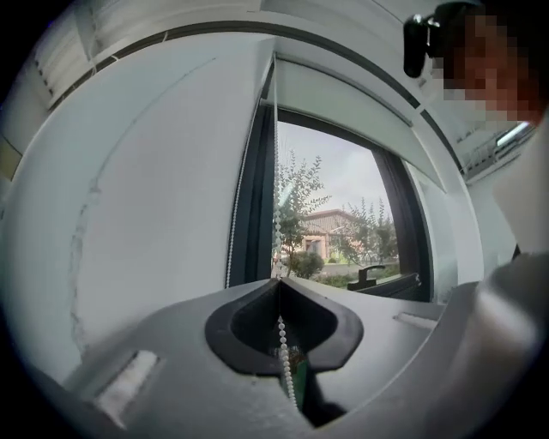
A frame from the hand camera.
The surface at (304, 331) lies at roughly 3 inches from the camera.
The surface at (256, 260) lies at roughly 11 inches from the camera.
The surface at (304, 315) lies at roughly 3 inches from the camera.
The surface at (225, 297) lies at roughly 3 inches from the camera.
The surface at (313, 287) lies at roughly 3 inches from the camera.
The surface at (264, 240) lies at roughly 11 inches from the camera.
